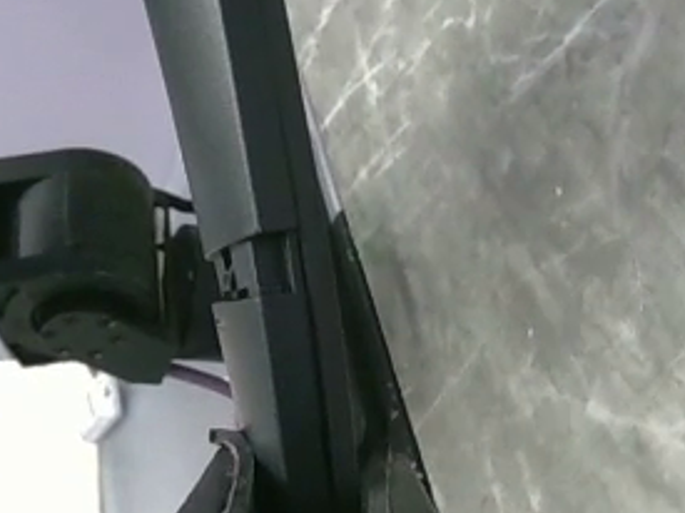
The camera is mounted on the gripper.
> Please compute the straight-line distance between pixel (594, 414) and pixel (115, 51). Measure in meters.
0.520
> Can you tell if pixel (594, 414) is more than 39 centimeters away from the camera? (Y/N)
N
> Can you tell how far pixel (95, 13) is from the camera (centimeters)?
67.7
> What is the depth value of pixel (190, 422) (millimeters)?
668
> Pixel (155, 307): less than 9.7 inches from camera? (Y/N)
N
